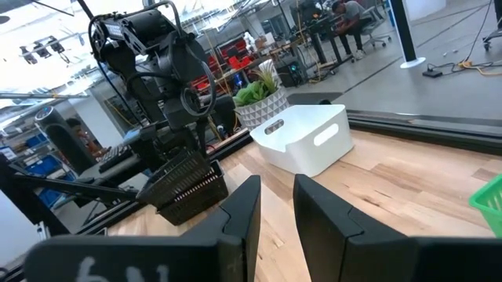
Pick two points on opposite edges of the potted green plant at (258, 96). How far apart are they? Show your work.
Real size ≈ 14.4 cm
Opposite edges: (236, 111), (278, 84)
Size in pixels = sqrt((278 - 236)^2 + (111 - 84)^2) = 50 px
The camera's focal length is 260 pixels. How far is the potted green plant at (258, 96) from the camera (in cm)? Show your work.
Depth = focal length * real size / size in pixels = 260 * 14.4 / 50 = 74.9 cm
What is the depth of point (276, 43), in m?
4.180
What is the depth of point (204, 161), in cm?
50.7
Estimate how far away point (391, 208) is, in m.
0.316
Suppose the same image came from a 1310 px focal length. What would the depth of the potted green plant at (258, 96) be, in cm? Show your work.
Depth = focal length * real size / size in pixels = 1310 * 14.4 / 50 = 377.3 cm
